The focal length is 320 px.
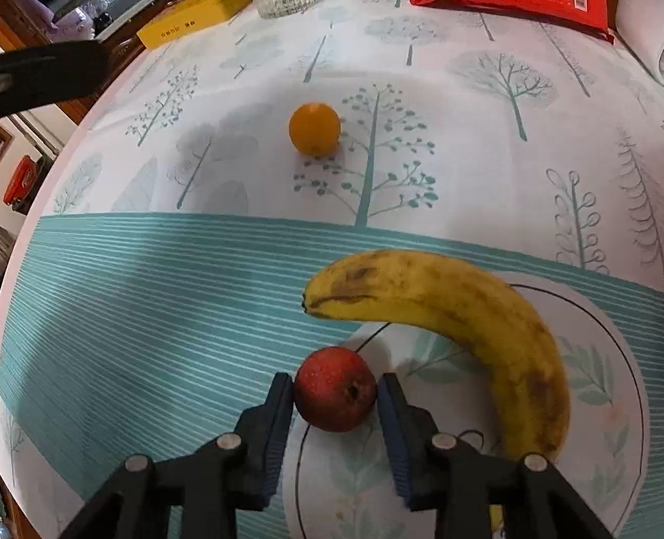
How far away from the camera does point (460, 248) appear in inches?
5.88

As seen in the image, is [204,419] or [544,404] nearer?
[544,404]

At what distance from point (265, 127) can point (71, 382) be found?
244 mm

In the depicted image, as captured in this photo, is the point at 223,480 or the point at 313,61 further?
the point at 313,61

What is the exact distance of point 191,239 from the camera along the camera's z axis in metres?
0.184

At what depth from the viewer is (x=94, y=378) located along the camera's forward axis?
0.536 ft

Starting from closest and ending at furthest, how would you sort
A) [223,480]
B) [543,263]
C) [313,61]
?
[223,480], [543,263], [313,61]

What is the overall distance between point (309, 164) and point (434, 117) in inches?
3.56

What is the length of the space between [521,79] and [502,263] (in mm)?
181

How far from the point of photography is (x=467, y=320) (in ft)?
0.357

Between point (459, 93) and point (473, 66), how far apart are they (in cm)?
5.0

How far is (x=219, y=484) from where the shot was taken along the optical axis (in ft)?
0.188

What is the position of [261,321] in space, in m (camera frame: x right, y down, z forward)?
(-0.036, 0.026, 0.155)

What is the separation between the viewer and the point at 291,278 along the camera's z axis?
0.526 feet

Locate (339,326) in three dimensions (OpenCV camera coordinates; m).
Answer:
(0.004, 0.027, 0.146)

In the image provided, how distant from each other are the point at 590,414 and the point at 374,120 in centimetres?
21.6

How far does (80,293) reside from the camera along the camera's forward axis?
19.4 centimetres

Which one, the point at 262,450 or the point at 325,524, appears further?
the point at 325,524

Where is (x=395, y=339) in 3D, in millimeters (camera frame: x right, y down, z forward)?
(29, 32, 139)

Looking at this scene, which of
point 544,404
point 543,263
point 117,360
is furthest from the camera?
point 117,360

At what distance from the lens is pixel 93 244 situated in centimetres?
21.0

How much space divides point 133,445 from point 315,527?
0.120 metres

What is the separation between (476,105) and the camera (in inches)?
7.29
